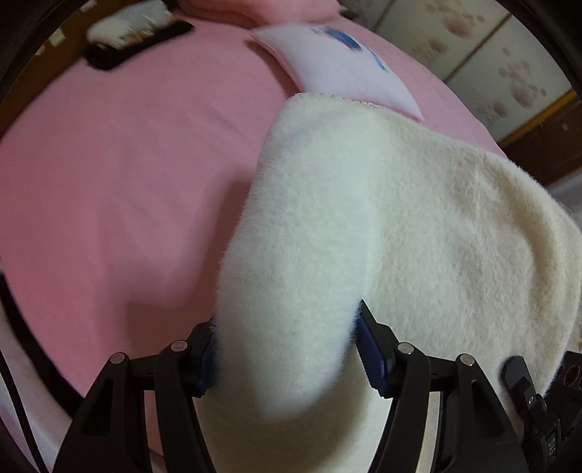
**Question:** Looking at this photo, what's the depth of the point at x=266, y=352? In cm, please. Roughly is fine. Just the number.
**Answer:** 9

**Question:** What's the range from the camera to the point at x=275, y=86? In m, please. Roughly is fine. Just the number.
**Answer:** 0.42

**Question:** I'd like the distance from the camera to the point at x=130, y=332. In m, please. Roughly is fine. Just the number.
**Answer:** 0.26

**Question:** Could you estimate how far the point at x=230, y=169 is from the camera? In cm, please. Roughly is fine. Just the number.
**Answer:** 29

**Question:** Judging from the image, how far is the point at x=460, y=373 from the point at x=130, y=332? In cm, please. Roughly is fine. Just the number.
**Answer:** 38

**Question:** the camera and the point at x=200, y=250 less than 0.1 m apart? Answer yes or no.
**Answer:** no

